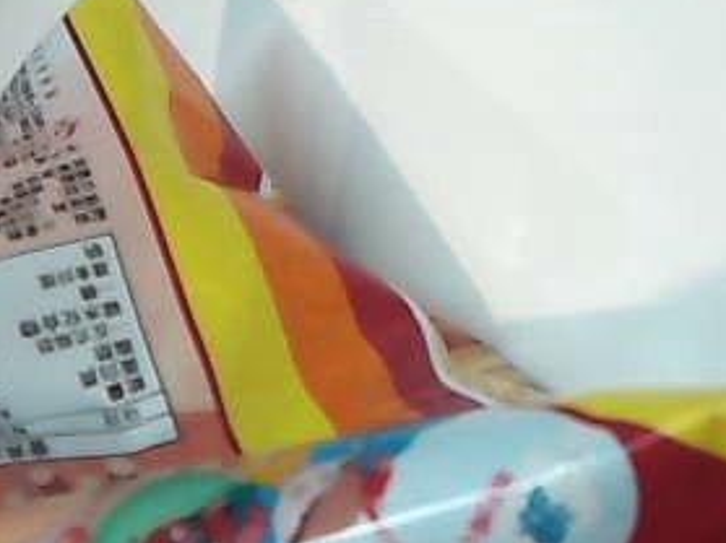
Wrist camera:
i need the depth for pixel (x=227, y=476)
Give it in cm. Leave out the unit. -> 10.9
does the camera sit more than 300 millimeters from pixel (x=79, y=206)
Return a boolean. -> false
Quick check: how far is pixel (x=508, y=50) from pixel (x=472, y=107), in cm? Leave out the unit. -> 1.1
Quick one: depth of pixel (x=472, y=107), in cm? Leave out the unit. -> 17.8
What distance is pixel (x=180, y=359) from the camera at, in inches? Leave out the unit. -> 5.9
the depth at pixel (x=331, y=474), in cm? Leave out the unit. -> 10.2
